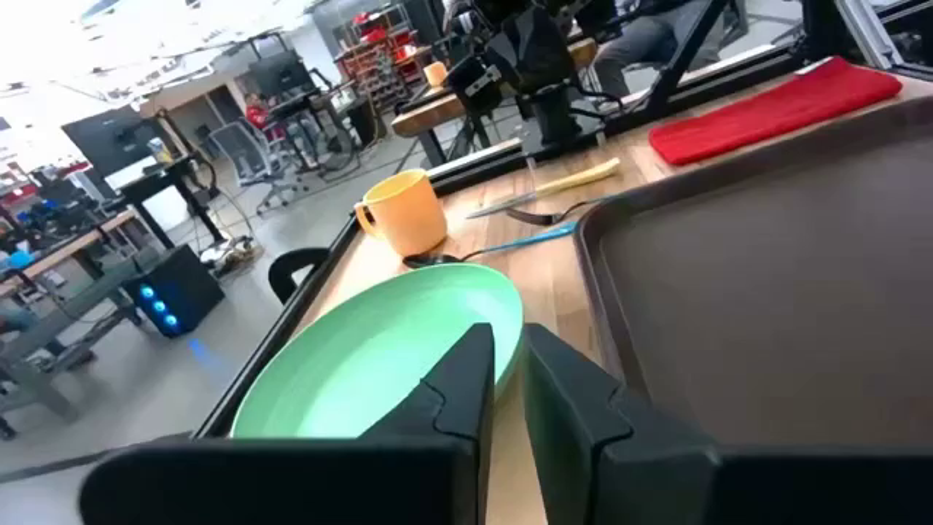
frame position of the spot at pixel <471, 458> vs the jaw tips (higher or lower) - lower
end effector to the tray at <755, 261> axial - 23.9 centimetres
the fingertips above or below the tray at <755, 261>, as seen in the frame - below
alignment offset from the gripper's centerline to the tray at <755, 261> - right by 20.6 centimetres, then down by 6.2 centimetres
